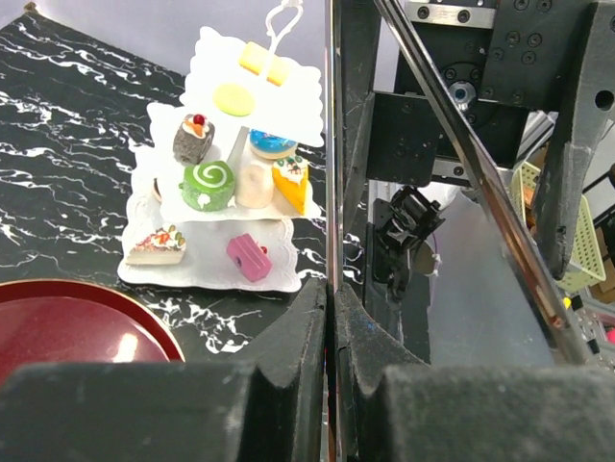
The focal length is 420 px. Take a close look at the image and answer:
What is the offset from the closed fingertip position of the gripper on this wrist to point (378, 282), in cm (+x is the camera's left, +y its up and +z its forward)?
(-11.4, -6.9, 55.5)

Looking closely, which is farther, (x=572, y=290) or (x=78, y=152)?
(x=572, y=290)

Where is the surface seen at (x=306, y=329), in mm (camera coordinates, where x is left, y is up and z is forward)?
(0, -22, 95)

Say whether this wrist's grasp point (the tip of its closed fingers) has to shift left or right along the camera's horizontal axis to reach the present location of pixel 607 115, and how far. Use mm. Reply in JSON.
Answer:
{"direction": "right", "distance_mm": 121}

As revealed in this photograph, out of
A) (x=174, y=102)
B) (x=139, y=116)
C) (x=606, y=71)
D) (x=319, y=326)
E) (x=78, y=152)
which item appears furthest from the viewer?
(x=174, y=102)

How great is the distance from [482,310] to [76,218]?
27.03 inches

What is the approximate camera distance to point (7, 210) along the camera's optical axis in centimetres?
55.3

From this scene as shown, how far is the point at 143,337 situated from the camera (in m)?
0.511

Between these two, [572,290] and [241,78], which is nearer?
[241,78]

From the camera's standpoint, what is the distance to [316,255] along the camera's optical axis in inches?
27.31

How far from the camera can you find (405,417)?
0.031 m

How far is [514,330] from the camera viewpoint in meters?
0.759

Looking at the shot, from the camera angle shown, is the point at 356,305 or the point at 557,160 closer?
the point at 356,305

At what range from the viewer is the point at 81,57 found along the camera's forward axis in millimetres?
775

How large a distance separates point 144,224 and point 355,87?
45.9cm

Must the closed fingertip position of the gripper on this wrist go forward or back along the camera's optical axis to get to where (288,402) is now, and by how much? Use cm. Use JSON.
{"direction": "back", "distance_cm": 10.4}

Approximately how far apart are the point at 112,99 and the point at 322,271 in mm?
468

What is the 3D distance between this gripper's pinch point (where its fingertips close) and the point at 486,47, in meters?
0.150

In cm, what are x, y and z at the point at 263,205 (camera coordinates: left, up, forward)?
(5.3, 3.2, 52.4)

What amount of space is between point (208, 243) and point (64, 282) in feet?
0.620

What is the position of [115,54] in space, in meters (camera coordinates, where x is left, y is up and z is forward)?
(0.364, 0.336, 0.816)

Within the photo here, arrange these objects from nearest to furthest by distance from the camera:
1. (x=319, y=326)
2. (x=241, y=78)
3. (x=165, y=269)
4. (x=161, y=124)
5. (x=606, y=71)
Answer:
1. (x=319, y=326)
2. (x=606, y=71)
3. (x=241, y=78)
4. (x=161, y=124)
5. (x=165, y=269)

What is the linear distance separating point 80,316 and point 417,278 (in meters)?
0.528

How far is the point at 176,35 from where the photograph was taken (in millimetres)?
824

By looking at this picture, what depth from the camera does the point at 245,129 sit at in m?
0.512

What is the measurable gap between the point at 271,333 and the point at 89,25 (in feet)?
3.157

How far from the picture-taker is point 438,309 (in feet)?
2.361
